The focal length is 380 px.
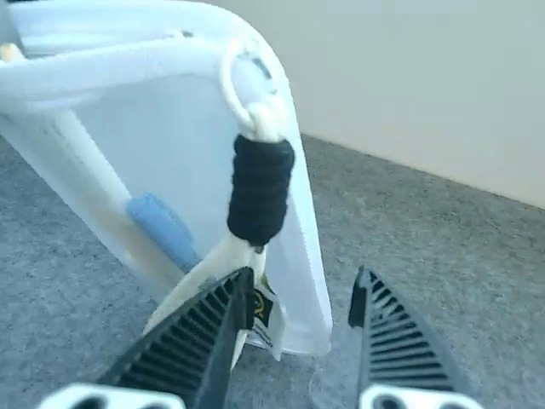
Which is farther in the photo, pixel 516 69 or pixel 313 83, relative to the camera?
pixel 313 83

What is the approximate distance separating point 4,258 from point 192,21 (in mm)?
302

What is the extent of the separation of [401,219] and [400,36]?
0.612ft

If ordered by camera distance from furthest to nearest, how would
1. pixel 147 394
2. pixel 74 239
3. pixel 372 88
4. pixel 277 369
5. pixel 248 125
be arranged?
pixel 372 88 > pixel 74 239 > pixel 277 369 > pixel 248 125 > pixel 147 394

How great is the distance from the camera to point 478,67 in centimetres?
37.6

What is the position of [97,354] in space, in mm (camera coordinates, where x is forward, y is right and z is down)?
(252, -122, 98)

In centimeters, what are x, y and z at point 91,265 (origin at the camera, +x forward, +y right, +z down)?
(31.0, -15.5, 4.9)

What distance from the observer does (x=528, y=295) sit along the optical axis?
0.326 meters

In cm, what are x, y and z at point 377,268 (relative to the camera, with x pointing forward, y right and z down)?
(33.5, 8.1, 5.6)

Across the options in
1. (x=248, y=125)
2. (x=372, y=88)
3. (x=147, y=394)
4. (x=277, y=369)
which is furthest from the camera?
(x=372, y=88)

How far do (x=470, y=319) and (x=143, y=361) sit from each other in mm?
285

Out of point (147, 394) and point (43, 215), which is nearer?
point (147, 394)

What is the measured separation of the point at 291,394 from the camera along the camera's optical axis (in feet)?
0.802

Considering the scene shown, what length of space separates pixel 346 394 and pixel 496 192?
0.984 feet

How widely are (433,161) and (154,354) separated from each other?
16.59 inches

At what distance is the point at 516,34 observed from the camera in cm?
34.7

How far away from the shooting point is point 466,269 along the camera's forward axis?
1.126 feet

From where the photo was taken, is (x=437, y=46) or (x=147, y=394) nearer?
(x=147, y=394)

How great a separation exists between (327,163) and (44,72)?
1.233ft

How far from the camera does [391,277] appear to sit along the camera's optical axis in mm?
328

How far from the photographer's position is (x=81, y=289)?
0.292m

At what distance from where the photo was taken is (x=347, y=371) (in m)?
0.260

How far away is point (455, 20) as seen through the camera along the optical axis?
362 mm
